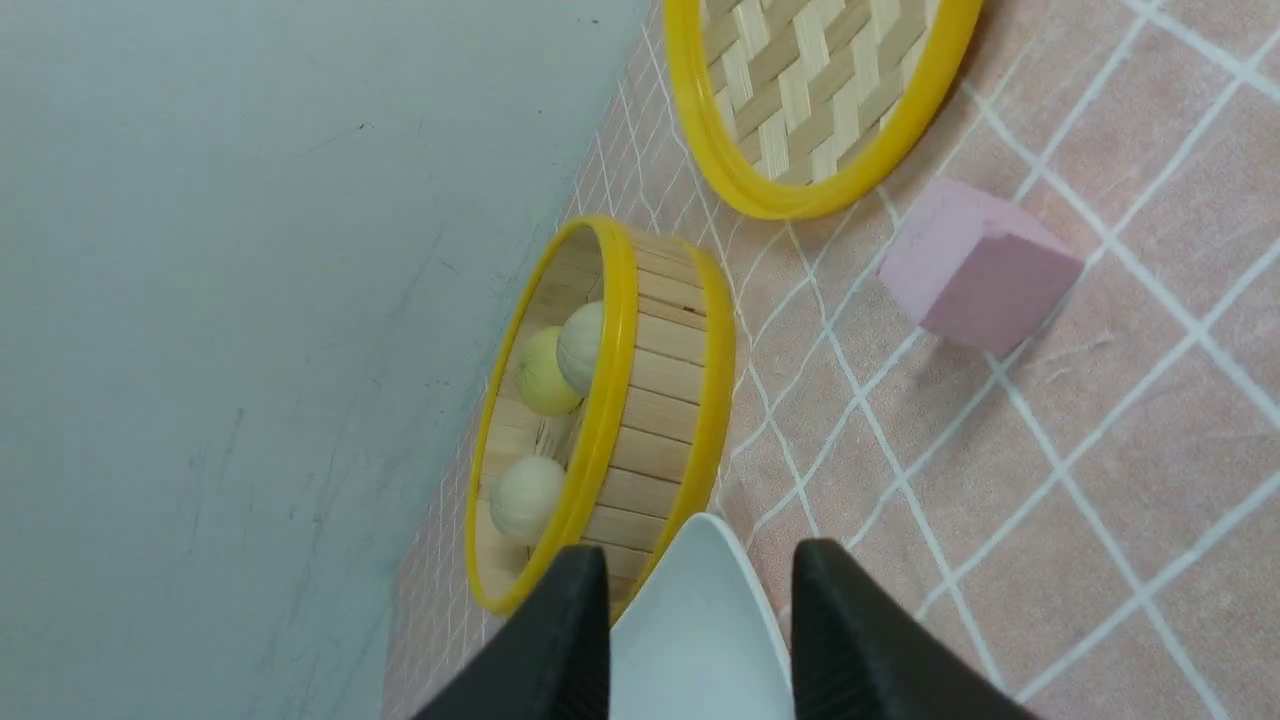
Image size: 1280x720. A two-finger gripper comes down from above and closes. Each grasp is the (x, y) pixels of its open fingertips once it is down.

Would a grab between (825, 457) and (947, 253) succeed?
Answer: No

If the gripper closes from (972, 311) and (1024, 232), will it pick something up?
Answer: No

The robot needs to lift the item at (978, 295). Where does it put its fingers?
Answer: [[943, 350], [1059, 186]]

